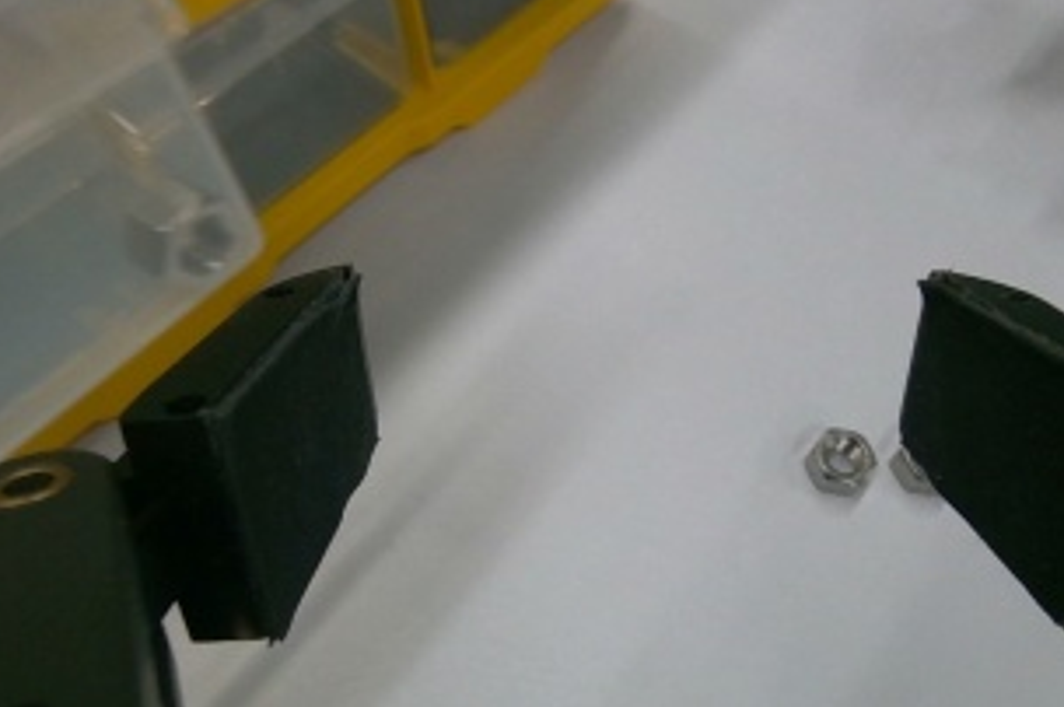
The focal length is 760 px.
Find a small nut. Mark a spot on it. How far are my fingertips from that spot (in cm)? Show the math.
Where the fingertips would meet: at (627, 352), depth ≈ 10.8 cm
Small nut: at (838, 463), depth ≈ 27.0 cm
Ahead = object depth - fingertip depth = 27.0 - 10.8 = 16.2 cm
Right of the fingertips ≈ 8.2 cm
Down from the fingertips ≈ 3.3 cm
Straight-line distance = sqrt(ahead^2 + right^2 + down^2) = sqrt(16.2^2 + 8.2^2 + 3.3^2) = 18.5 cm
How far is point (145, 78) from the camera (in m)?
0.127
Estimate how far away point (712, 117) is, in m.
0.362
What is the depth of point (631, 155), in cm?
34.9
